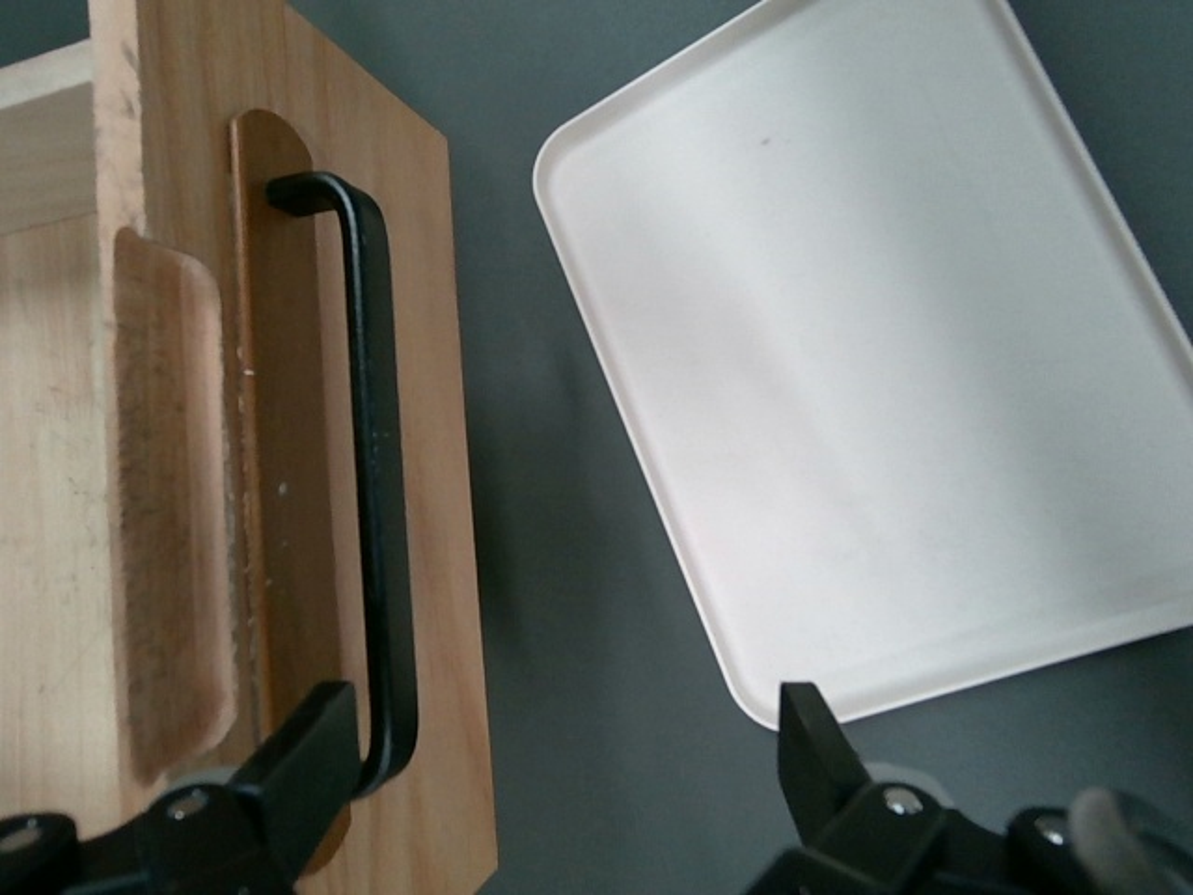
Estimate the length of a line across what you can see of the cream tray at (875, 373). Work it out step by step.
Actual size ~ 28.3 cm
Edges: (635, 448), (1139, 248)
Size in pixels = sqrt((1139 - 635)**2 + (448 - 248)**2) = 542 px
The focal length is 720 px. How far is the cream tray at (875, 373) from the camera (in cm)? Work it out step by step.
Depth = focal length * actual size / size in pixels = 720 * 28.3 / 542 = 37.6 cm
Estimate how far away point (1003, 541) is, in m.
0.37
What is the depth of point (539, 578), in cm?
46.4
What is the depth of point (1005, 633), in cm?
37.1
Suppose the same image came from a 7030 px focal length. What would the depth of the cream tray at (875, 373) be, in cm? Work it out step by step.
Depth = focal length * actual size / size in pixels = 7030 * 28.3 / 542 = 367.1 cm
